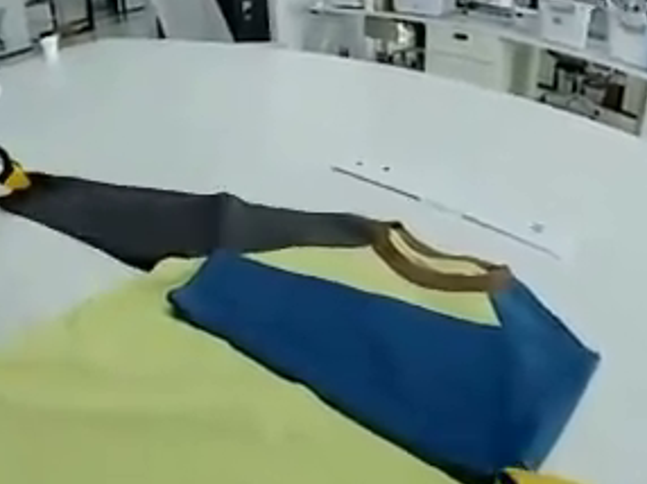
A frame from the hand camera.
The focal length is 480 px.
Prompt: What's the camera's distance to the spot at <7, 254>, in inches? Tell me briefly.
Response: From the lens, the spot at <7, 254> is about 16.2 inches away.

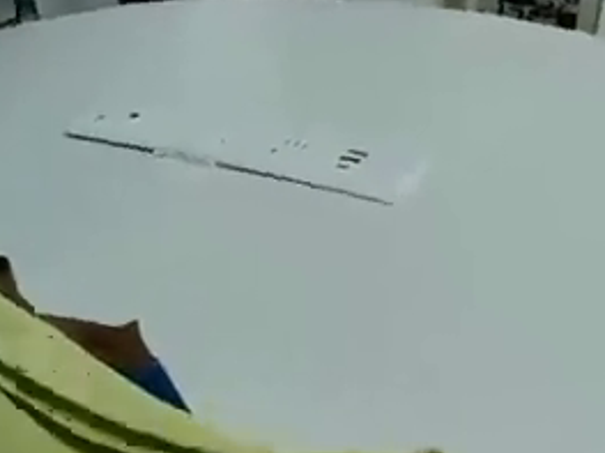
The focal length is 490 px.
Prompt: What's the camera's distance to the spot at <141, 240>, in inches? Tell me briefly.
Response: From the lens, the spot at <141, 240> is about 9.3 inches away.

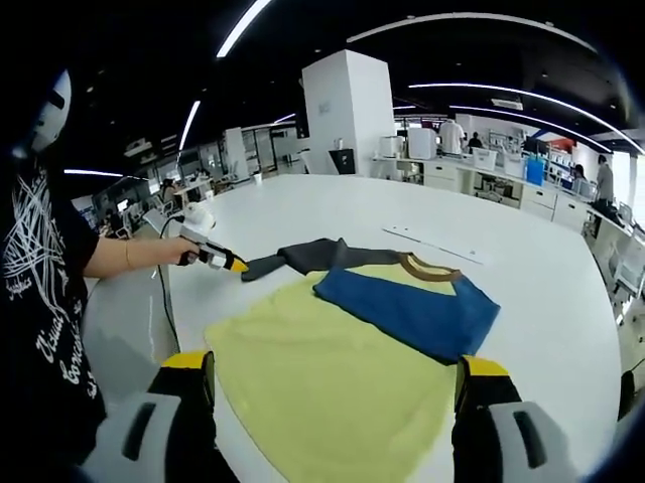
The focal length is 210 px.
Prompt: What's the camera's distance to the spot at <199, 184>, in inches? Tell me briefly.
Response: From the lens, the spot at <199, 184> is about 156.8 inches away.

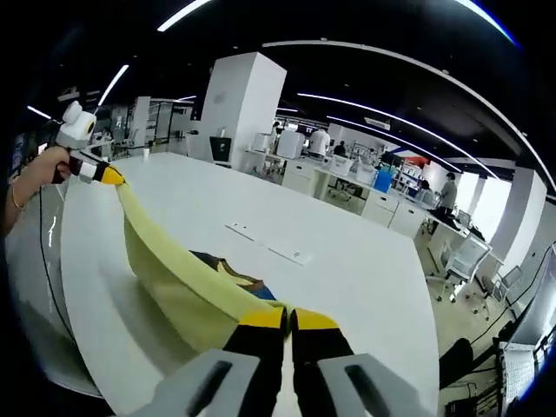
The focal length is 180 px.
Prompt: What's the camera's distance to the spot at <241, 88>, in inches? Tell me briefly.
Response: From the lens, the spot at <241, 88> is about 87.9 inches away.

